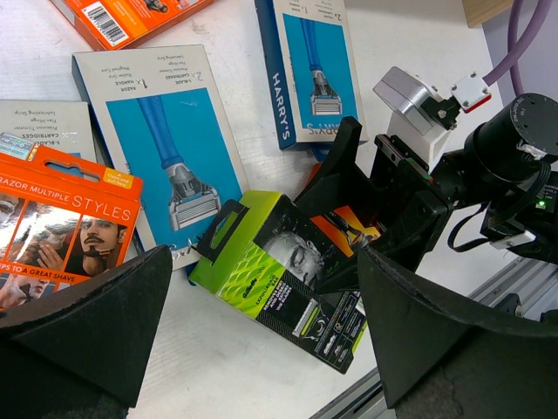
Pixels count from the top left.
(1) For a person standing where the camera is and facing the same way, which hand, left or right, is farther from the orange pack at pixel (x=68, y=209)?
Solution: right
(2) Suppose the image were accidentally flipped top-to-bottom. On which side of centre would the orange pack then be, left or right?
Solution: left
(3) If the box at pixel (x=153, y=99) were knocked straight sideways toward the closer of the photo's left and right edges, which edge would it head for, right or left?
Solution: left
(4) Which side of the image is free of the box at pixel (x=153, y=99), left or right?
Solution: right
